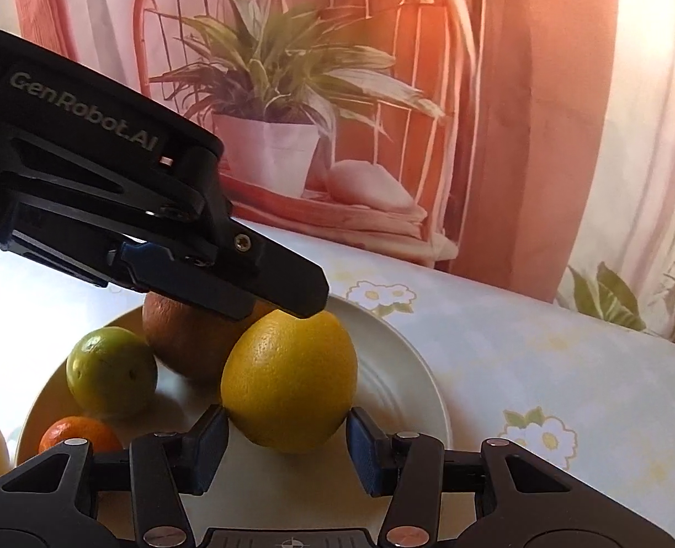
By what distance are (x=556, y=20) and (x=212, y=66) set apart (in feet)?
1.126

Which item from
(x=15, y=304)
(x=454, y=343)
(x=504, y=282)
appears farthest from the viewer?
(x=504, y=282)

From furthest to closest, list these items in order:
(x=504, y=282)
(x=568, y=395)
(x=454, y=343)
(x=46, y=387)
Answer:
(x=504, y=282) → (x=454, y=343) → (x=568, y=395) → (x=46, y=387)

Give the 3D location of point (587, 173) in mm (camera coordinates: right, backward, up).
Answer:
(215, -300, 90)

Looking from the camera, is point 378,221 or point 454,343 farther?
point 378,221

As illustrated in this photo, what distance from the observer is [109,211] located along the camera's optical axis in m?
0.091

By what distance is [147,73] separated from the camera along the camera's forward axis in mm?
441

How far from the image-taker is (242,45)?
0.369m

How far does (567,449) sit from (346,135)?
317mm

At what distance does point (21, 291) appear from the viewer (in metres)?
0.279

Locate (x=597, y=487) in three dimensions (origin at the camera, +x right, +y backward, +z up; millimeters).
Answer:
(132, -154, -98)

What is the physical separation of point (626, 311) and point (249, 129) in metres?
0.434

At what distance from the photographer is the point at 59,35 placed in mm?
448

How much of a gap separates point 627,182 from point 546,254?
0.111m

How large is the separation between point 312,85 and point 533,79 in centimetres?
19.8

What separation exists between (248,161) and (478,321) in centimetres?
31.4

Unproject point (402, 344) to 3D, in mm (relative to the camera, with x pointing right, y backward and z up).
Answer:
(32, -196, -33)

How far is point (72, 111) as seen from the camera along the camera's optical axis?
0.201ft

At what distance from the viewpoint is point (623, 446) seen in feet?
0.560

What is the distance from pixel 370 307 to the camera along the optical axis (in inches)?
10.37

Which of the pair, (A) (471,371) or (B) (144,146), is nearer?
(B) (144,146)

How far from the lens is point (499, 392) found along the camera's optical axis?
207 millimetres

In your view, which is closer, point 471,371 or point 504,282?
point 471,371
